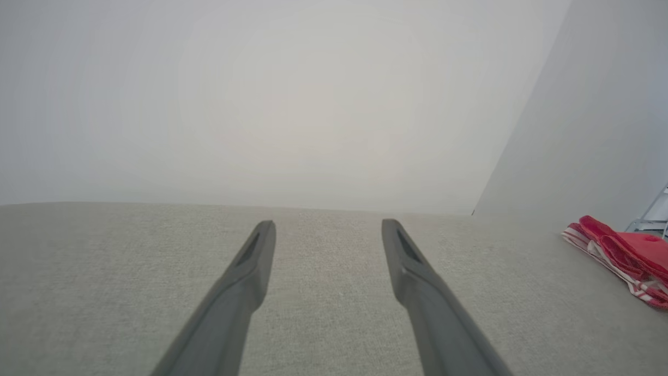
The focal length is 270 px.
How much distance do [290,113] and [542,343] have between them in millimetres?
445

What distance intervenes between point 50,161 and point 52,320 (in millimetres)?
369

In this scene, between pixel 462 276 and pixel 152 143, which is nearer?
pixel 462 276

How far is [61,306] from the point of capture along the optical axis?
0.656ft

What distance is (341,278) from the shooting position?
25.8 centimetres

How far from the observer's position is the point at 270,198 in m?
0.546

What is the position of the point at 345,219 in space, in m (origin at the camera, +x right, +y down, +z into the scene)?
(0.016, 0.041, 0.349)

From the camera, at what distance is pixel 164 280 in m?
0.234

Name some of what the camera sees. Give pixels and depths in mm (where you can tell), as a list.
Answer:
- garment [633,253]
- bare counter [93,278]: 227 mm
- wall [256,103]: 454 mm

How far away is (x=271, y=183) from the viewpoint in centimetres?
53.3

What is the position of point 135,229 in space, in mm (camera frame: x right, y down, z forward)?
(-220, 46, 292)

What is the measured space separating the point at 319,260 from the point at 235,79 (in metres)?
0.326

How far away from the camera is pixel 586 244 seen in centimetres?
37.6

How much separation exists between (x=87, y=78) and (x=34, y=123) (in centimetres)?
11.4

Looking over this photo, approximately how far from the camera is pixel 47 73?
0.363 meters

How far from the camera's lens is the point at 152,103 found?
42.0 cm

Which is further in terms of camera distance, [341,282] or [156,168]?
[156,168]
